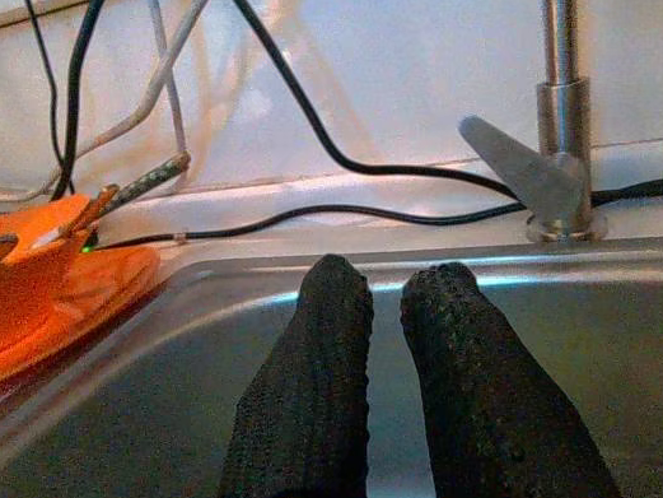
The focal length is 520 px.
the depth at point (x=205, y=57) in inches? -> 15.1 in
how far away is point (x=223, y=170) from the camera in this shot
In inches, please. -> 17.0 in
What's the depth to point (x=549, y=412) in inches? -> 2.5 in
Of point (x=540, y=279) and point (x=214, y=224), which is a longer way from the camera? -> Point (x=214, y=224)
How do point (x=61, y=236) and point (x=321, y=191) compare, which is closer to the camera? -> Point (x=61, y=236)
